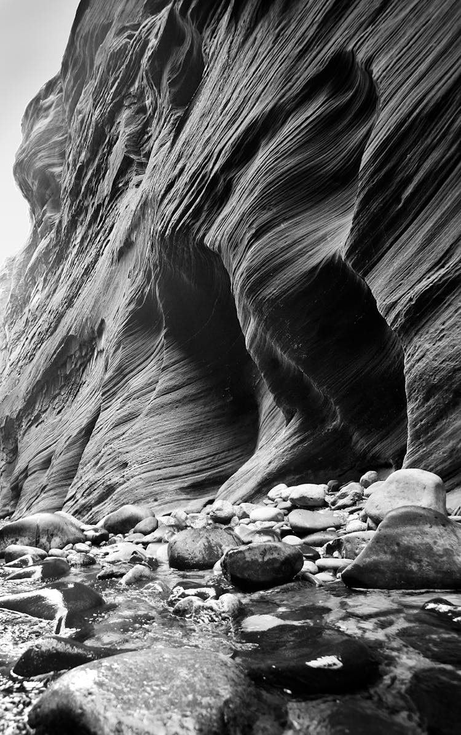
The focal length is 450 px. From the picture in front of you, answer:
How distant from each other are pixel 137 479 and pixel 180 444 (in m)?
1.10

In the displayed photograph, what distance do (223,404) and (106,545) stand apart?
4096 mm

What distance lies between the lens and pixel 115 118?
15898 millimetres

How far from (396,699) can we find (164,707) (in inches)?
28.7

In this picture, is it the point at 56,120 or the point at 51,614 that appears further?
the point at 56,120

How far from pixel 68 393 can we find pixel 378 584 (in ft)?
48.0

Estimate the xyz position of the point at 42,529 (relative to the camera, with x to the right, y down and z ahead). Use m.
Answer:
(-2.28, 1.96, 5.50)

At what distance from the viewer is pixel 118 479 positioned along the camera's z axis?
9.51 metres

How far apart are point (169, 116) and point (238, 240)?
604 centimetres

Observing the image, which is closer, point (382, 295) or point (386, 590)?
point (386, 590)

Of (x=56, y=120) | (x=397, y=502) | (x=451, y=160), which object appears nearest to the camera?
(x=397, y=502)

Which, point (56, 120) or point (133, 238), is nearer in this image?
point (133, 238)

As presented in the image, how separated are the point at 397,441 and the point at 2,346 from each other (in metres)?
29.7

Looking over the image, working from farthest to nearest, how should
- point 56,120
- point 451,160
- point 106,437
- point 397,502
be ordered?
point 56,120 → point 106,437 → point 451,160 → point 397,502

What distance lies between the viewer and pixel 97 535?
230 inches

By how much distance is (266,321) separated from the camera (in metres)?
6.72

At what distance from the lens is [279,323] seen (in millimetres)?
6566

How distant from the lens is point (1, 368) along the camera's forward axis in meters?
27.8

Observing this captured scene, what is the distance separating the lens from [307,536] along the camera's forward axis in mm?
3961

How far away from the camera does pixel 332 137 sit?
21.4 feet

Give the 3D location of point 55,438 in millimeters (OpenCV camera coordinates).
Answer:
(-5836, 2369, 15164)

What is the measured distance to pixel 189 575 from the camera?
346 centimetres

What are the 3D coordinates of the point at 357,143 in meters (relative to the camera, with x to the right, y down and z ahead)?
(1.73, -3.06, 6.20)
